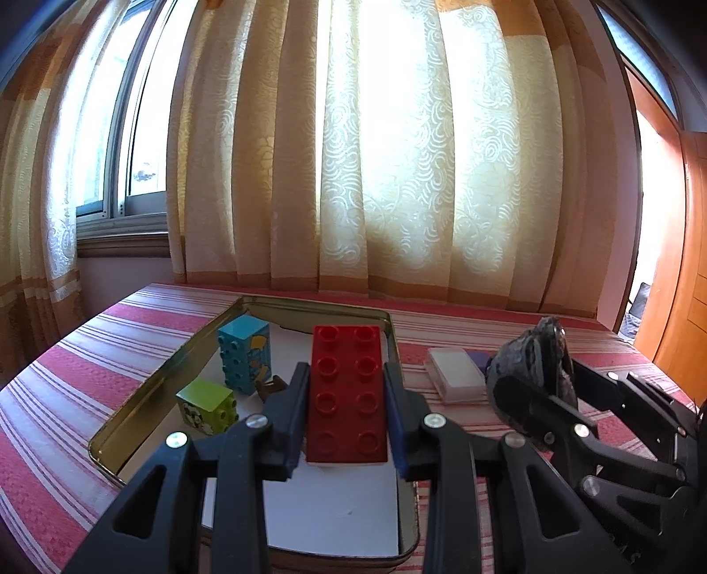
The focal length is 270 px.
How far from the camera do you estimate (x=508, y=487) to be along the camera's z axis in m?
0.048

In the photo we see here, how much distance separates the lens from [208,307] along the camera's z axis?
408 millimetres

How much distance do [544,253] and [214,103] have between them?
724 millimetres

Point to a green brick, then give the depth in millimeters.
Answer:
(207, 405), 166 millimeters

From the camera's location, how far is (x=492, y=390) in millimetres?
108

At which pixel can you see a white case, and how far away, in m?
(455, 375), 0.258 m

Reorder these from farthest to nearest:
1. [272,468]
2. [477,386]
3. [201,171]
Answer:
[201,171], [477,386], [272,468]

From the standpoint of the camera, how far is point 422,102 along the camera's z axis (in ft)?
1.176

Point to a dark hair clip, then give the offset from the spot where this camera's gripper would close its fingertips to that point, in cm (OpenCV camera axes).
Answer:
(530, 366), offset (7.9, -0.7, -3.8)

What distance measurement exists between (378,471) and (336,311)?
8.36 inches

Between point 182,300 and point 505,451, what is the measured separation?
1.647 ft

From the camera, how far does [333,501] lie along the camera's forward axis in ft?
0.456

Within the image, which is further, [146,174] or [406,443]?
[146,174]

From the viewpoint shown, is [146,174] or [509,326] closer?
[509,326]

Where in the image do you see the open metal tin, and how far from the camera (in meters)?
[146,404], 0.153 meters

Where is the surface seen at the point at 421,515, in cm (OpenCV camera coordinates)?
(5.1, 14.3, 13.3)

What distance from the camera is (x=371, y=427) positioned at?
93 millimetres

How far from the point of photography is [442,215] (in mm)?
435

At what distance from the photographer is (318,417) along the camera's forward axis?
0.095 meters

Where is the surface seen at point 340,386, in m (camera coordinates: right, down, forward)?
(-0.002, 0.033, 0.103)

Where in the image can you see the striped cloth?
[66,353]

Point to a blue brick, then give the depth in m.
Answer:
(244, 353), 0.211 m

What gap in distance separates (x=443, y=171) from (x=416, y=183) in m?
0.052
